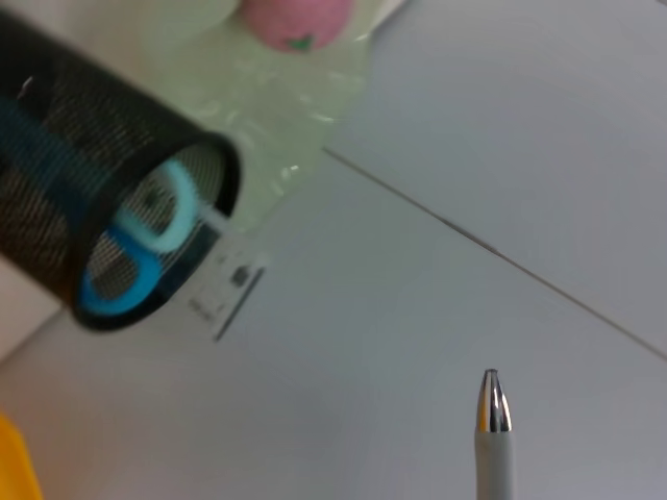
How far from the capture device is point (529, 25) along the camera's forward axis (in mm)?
632

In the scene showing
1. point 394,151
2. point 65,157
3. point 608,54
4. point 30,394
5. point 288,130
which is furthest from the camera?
point 608,54

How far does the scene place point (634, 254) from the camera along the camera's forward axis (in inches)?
19.74

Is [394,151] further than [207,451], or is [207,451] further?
[394,151]

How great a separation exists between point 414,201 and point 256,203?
12.5 cm

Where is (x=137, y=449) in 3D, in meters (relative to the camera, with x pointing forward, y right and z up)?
(0.360, -0.115, -0.112)

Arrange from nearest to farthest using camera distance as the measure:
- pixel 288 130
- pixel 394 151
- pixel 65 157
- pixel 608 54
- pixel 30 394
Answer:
pixel 65 157 < pixel 30 394 < pixel 288 130 < pixel 394 151 < pixel 608 54

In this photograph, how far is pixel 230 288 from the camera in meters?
0.17

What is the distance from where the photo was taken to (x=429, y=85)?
0.57 meters

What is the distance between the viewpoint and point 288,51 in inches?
15.29

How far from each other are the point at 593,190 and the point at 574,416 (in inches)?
7.89

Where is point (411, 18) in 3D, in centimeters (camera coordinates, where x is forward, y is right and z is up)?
(61.7, 6.8, 22.7)

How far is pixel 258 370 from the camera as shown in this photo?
400mm

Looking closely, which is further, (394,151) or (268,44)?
(394,151)

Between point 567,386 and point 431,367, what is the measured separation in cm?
9.5

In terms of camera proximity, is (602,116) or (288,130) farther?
(602,116)

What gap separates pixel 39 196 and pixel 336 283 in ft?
0.90

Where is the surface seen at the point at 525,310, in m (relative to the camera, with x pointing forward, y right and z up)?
(0.460, 0.134, -0.043)

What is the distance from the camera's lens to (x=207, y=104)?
15.35 inches

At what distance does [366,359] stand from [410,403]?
4.0 cm

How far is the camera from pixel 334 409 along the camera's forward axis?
1.297 ft

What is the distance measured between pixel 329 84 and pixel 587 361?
0.27m

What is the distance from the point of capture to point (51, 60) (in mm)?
202
